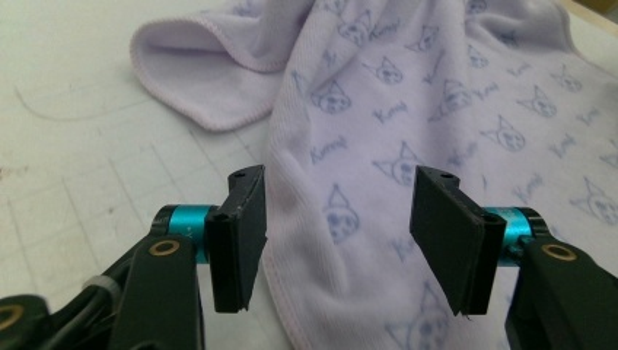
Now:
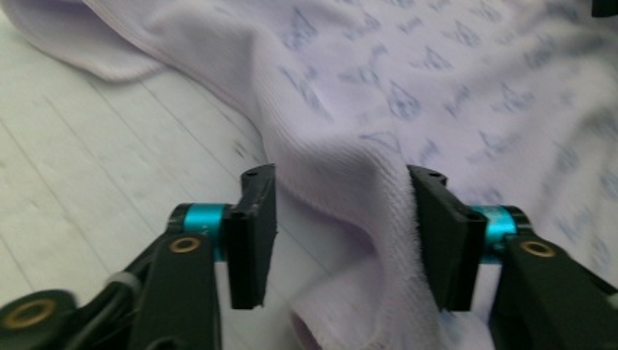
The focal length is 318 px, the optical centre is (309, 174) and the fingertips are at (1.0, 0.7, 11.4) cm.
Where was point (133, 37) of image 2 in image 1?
[241, 84]
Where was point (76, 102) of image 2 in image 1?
[177, 150]
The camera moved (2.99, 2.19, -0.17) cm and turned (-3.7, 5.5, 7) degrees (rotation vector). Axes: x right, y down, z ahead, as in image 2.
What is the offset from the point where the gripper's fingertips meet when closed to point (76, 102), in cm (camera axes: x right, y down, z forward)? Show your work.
In image 1: (177, 150)
Lens distortion: small
Without the rotation = (177, 150) rotated by (3.7, -5.5, -7) degrees = (135, 147)
Shift in x = 135 - 76 = 59 px
Pixels from centre = 135 - 309 = -174 px
Depth = (focal length * move right - pixels from centre * move ahead) / shift = (318 * 2.99 - (-174) * (-0.17)) / 59 = (950.82 - 29.58) / 59 = 921.24 / 59 = 15.6 cm
Right of the camera ≈ -11.6 cm
Down from the camera ≈ -3.6 cm
Offset = (right, down, depth) - fingertips = (-11.6, -3.6, 15.6) - (1.0, 0.7, 11.4) = (-12.6, -4.3, 4.2) cm
Between the fingers? no
